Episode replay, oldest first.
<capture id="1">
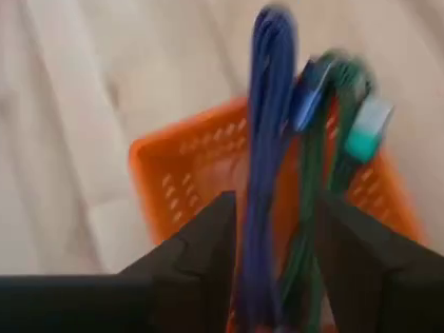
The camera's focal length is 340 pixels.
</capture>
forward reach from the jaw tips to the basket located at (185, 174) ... 8 centimetres.
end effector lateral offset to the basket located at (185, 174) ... 4 centimetres to the left.
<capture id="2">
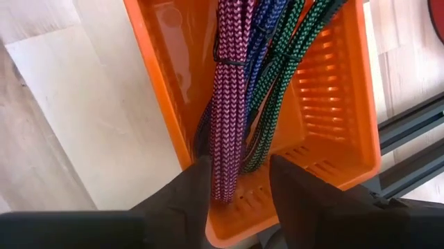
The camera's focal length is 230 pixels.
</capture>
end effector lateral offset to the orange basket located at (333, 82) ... 6 centimetres to the right.
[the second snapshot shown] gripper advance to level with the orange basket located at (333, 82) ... 5 centimetres.
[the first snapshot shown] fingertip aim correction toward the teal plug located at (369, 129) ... 4 centimetres to the right, 1 centimetre up.
